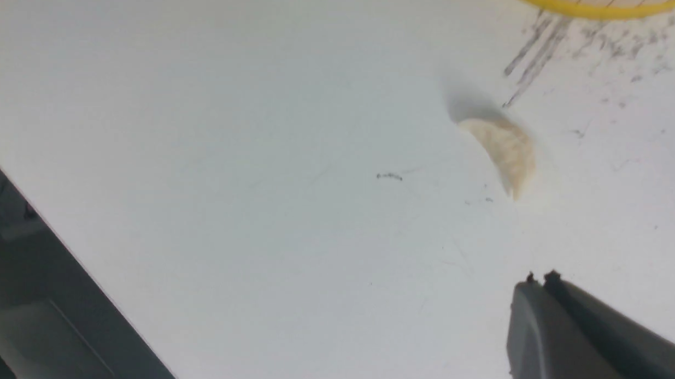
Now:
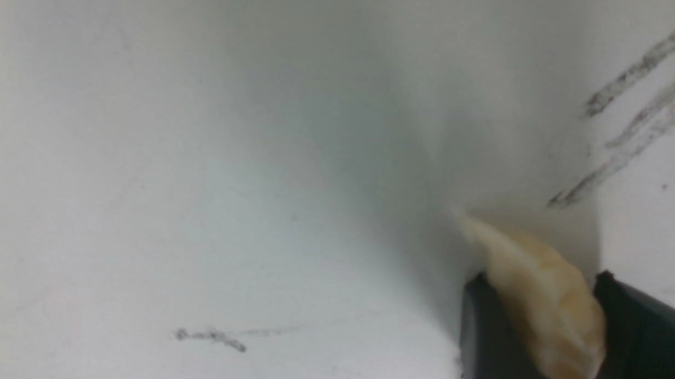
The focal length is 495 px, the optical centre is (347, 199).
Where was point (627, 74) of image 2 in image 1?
[516, 58]
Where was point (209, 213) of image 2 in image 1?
[382, 130]
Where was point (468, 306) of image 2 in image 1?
on the gripper
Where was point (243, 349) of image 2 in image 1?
[401, 179]
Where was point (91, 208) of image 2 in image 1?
[343, 134]
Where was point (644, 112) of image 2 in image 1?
[527, 69]
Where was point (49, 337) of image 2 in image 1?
[333, 183]
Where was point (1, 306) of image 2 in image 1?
[316, 173]
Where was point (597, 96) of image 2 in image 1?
[508, 67]
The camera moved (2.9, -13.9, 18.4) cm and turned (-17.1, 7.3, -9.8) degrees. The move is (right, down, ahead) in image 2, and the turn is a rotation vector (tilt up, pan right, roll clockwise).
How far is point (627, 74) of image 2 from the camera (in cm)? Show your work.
In image 1: (516, 58)
Lens distortion: small
With the camera's turn undone = (516, 58) rotated by (17.1, -7.3, 9.8) degrees = (502, -81)
Shift in y = -81 - 74 = -155 px
Pixels from centre = -81 - 199 = -280 px
Depth = (focal length * move down - pixels from centre * move ahead) / shift = (495 * (-13.9) - (-280) * 18.4) / (-155) = (-6880.5 - (-5152)) / (-155) = -1728.5 / (-155) = 11.2 cm
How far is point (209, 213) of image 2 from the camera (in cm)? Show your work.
In image 1: (382, 130)
Lens distortion: small
With the camera's turn undone = (382, 130) rotated by (17.1, -7.3, 9.8) degrees = (345, -29)
Shift in y = -29 - 213 = -242 px
Pixels from centre = -29 - 199 = -228 px
Depth = (focal length * move down - pixels from centre * move ahead) / shift = (495 * (-13.9) - (-228) * 18.4) / (-242) = (-6880.5 - (-4195.2)) / (-242) = -2685.3 / (-242) = 11.1 cm
